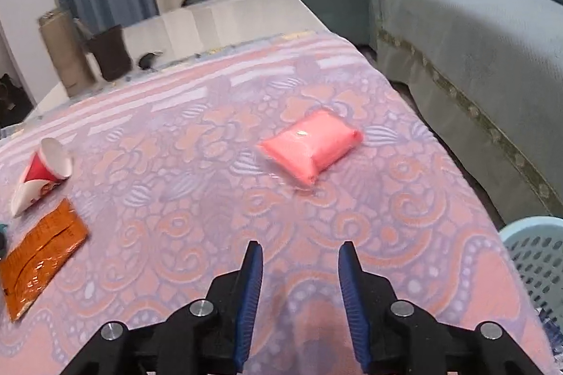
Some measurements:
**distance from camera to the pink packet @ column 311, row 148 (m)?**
The depth is 0.196 m.

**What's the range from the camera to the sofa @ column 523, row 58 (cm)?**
Close to 36.9 cm.

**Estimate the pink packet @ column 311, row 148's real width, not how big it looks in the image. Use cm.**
Just about 5.5 cm.

